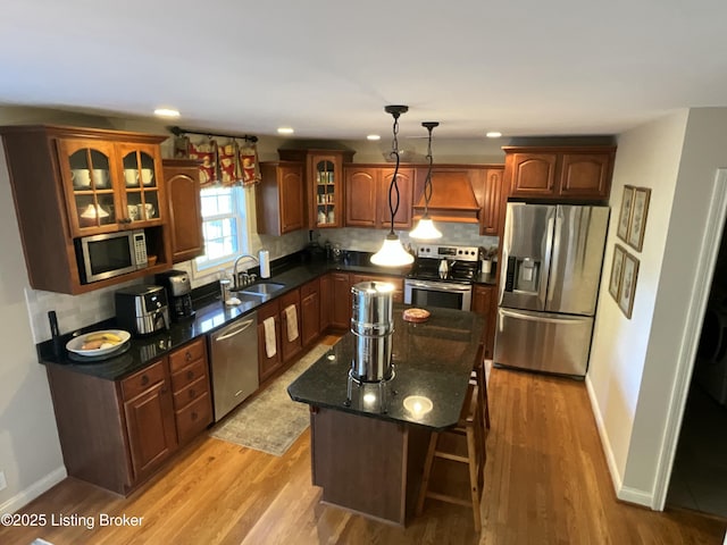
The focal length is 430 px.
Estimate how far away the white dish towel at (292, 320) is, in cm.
437.9
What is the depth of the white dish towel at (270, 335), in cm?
401.6
